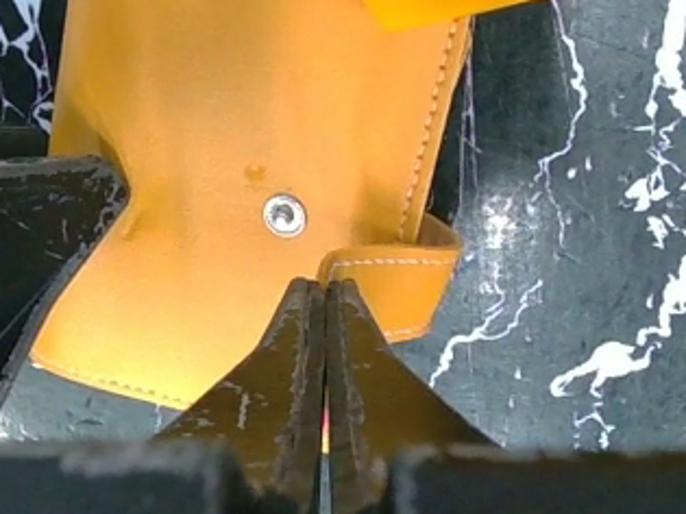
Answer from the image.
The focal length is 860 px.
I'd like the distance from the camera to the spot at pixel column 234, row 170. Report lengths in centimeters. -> 17.2 centimeters
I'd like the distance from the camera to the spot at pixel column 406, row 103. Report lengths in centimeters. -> 16.2 centimeters
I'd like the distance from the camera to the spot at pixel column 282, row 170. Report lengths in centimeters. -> 17.0 centimeters
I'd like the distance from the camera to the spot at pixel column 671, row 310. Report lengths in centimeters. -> 18.6 centimeters
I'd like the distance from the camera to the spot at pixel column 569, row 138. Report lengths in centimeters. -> 17.1 centimeters
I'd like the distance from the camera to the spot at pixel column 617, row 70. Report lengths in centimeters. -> 16.4 centimeters
